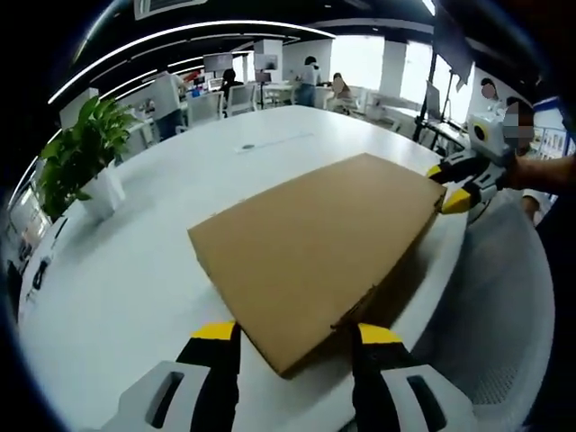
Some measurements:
Q1. What's the distance from my viewpoint to the white round counter at pixel (135, 261) (cm)? Tell me briefly.
A1. Roughly 24.4 cm from the viewpoint.

Q2. What's the additional depth of the spot at (247, 99) compared with the spot at (340, 176) (cm)? Answer in a sentence.
A2. The spot at (247, 99) is 182.4 cm farther back.

Q3. Depth check: which is nearer the camera, the spot at (424, 321) or the spot at (247, 175)? Tell me briefly.
A3. Should be the spot at (424, 321).

